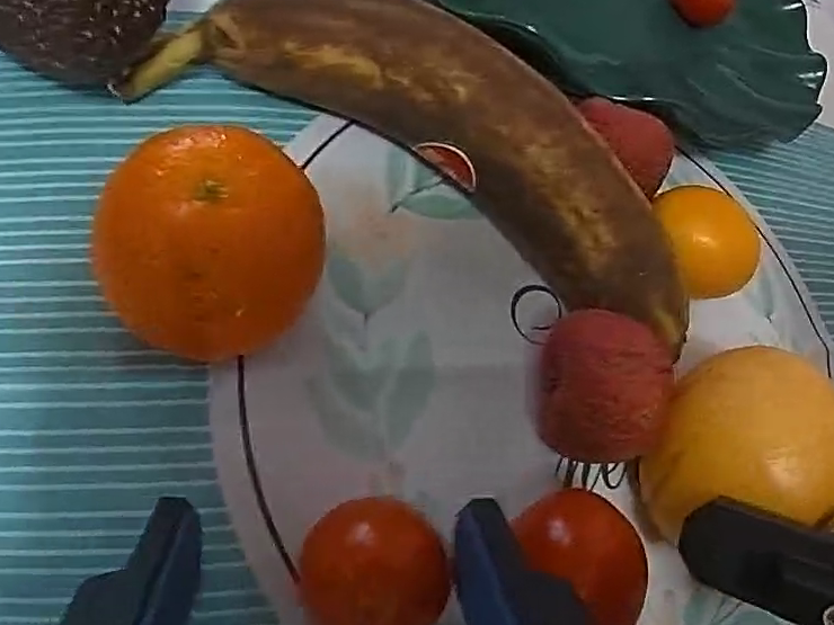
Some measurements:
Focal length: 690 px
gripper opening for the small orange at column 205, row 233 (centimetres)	4
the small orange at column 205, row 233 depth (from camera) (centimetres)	12
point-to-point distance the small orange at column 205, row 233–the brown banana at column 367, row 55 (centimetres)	7
